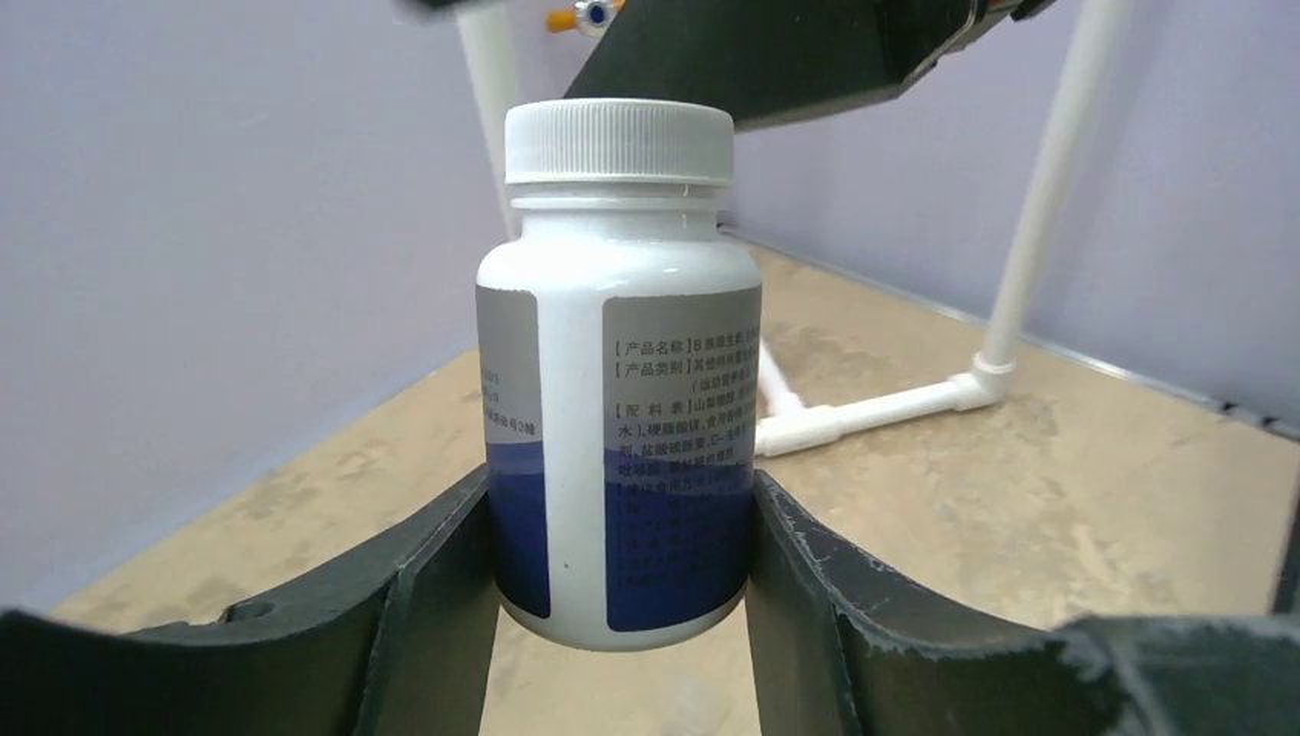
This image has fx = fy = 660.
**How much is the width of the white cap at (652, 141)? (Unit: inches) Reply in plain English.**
The width of the white cap at (652, 141) is 0.5 inches.

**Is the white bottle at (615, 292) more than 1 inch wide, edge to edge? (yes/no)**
Yes.

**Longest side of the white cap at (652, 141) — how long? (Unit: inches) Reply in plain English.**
Measured along its longest side, the white cap at (652, 141) is about 1.4 inches.

